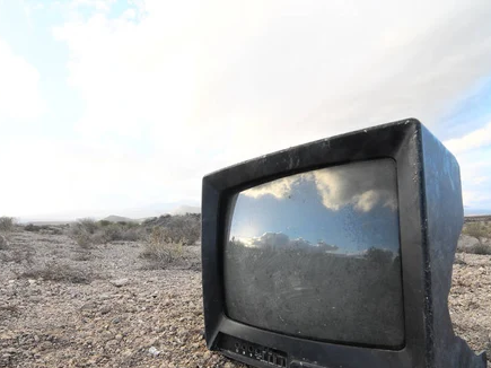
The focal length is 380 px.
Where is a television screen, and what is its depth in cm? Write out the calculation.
Pixel: (318, 255)
Opposite edges: (226, 273), (397, 239)
Size in pixels = sqrt((397 - 226)**2 + (273 - 239)**2) = 174 px
Real size ~ 24.9 cm
Distance = focal length * real size / size in pixels = 380 * 24.9 / 174 = 54.4 cm
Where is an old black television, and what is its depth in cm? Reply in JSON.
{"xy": [341, 266], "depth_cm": 52.3}
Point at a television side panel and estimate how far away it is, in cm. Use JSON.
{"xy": [441, 262], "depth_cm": 45.9}
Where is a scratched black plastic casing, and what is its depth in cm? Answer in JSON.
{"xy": [420, 270], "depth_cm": 44.0}
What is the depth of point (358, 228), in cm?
50.4
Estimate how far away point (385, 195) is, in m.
0.482
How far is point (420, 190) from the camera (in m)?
0.435
